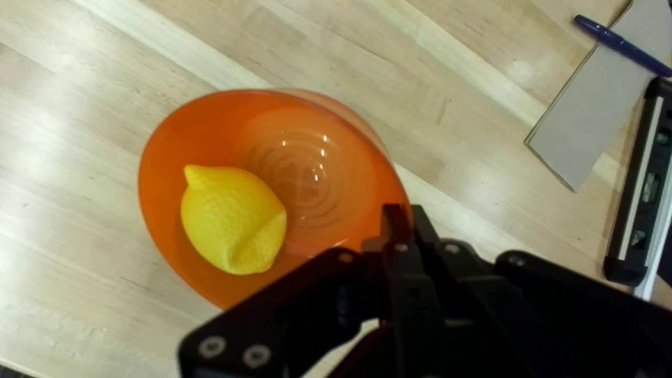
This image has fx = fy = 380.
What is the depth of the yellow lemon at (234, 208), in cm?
17.7
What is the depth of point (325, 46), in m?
0.34
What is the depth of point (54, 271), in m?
0.29
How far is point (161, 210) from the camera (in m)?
0.18
